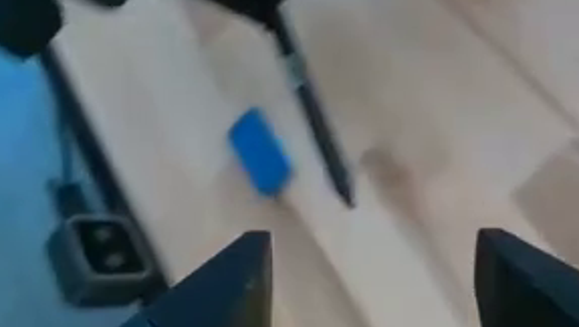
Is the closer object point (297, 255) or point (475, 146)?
point (475, 146)

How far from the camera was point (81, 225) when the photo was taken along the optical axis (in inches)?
14.58

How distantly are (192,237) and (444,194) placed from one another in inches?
6.14

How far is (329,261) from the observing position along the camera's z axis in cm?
32.6

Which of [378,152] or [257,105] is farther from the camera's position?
[257,105]

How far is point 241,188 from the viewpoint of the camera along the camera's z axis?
366 millimetres

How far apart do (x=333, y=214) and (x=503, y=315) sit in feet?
0.78

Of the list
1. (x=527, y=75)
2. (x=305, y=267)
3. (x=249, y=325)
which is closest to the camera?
(x=249, y=325)

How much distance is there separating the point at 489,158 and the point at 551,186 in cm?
3.0

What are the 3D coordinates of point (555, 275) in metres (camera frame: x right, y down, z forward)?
(0.035, 0.015, 0.086)

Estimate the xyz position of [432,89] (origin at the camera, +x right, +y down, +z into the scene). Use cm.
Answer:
(6.8, -3.5, 30.6)

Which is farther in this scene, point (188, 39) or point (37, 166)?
point (37, 166)

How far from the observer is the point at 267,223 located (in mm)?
353

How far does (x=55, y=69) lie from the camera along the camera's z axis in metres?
0.49

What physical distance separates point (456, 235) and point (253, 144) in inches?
4.94

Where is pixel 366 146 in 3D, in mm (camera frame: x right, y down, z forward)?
(38, -9, 323)

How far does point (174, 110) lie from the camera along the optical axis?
0.41 meters

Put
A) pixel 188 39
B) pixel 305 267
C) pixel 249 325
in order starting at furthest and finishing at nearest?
pixel 188 39 > pixel 305 267 > pixel 249 325

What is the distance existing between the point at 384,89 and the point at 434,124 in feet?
0.11

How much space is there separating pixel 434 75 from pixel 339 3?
7.1 centimetres

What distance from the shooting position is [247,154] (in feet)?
1.19

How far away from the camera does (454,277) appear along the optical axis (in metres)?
0.29

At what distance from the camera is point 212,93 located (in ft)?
1.28
